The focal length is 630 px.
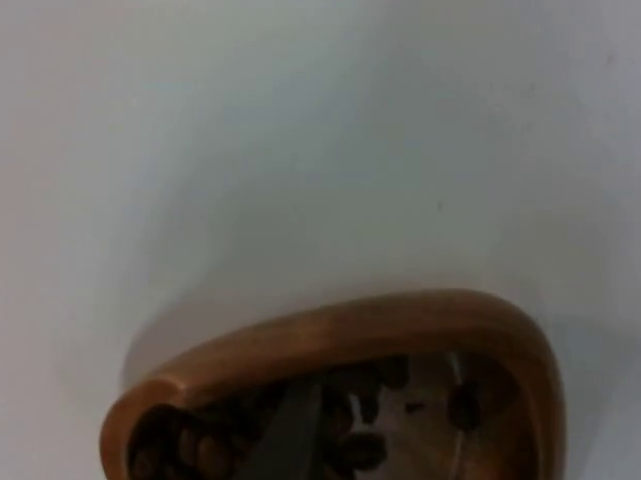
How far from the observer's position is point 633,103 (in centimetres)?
14.2

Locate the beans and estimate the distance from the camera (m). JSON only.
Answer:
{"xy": [352, 444], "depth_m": 0.145}

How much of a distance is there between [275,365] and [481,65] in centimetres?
7.9

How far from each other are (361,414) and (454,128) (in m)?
0.07

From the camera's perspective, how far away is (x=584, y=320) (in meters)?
0.15

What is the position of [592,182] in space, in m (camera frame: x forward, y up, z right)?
(0.144, 0.013, 0.062)

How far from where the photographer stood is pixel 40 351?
14.5cm

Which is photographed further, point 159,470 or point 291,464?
point 159,470

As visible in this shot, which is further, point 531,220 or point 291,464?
point 531,220

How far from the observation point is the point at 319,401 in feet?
0.35

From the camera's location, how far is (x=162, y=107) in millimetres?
139

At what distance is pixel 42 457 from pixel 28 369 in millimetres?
22

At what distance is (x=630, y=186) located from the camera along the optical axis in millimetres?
145

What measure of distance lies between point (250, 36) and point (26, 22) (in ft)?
0.16

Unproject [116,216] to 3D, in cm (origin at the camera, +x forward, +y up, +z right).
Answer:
(14.2, 0.5, -4.6)

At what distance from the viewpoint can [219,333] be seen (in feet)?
0.48

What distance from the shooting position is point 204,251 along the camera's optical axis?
5.64 inches

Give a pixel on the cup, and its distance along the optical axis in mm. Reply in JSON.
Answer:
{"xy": [344, 341], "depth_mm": 128}
